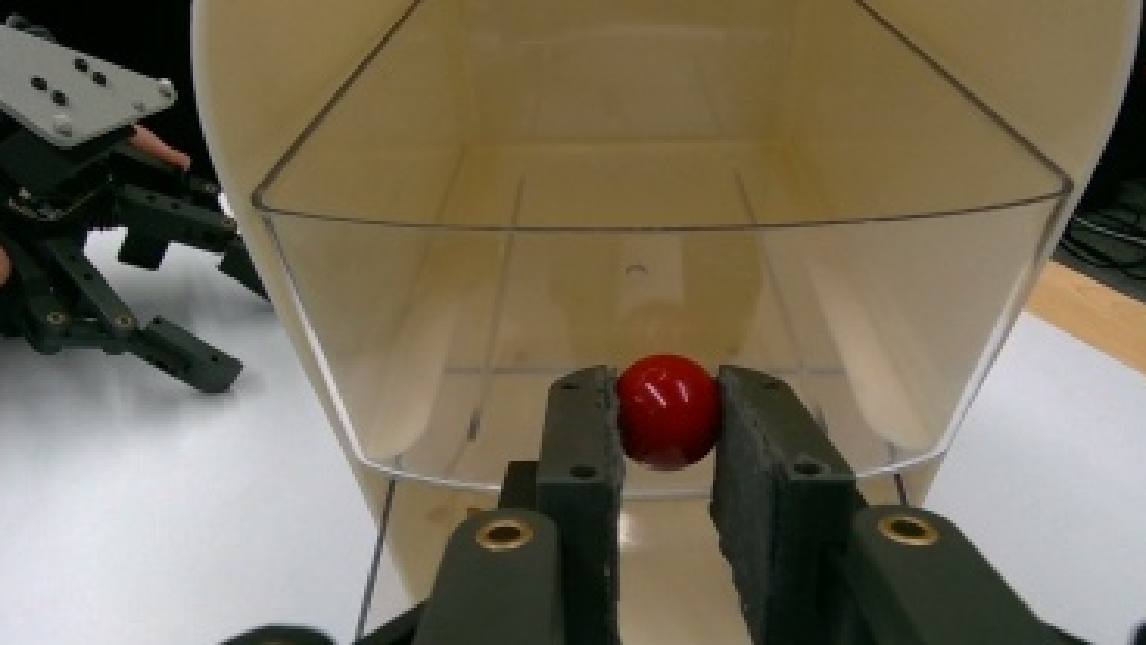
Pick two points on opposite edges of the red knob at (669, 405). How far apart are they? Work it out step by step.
Physical size ≈ 1.8 cm
Edges: (669, 356), (669, 468)
Apparent size = 468 - 356 = 112 px
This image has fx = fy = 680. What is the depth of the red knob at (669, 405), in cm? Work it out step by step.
Depth = focal length · physical size / apparent size = 680 · 1.8 / 112 = 10.9 cm
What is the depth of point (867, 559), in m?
0.066
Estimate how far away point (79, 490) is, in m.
0.270
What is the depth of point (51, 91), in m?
0.249
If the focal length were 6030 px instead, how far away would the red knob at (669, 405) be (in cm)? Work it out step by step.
Depth = focal length · physical size / apparent size = 6030 · 1.8 / 112 = 96.9 cm
